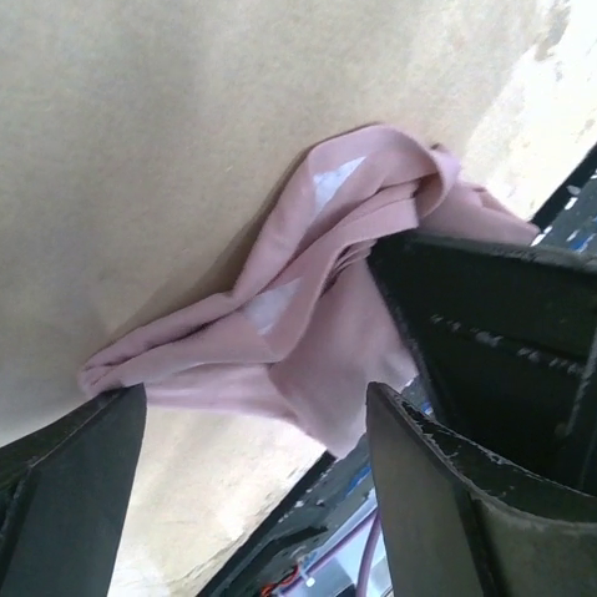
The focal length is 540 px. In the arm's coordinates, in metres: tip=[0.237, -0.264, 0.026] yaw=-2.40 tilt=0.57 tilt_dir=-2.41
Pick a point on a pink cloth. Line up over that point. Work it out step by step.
Pink cloth: at (273, 350)
Where the gripper would land: (235, 366)
Offset right in the image: about 0.010 m
Offset up in the image: about 0.006 m
Image right, in the arm's axes = (cos(yaw), sin(yaw)) = (cos(-2.40), sin(-2.40)) = (-0.737, -0.675)
Image up, in the arm's axes = (-sin(yaw), cos(yaw)) = (0.675, -0.737)
Move = offset right * image right + offset up * image up = 0.010 * (-0.737, -0.675) + 0.006 * (0.675, -0.737) = (-0.003, -0.011) m
Target = tip + move = (0.237, -0.264) + (-0.003, -0.011) = (0.234, -0.275) m
Distance to move = sqrt((-0.003)^2 + (-0.011)^2) = 0.011 m
Lined up before the move (within 0.02 m)? 0.011 < 0.02, so yes
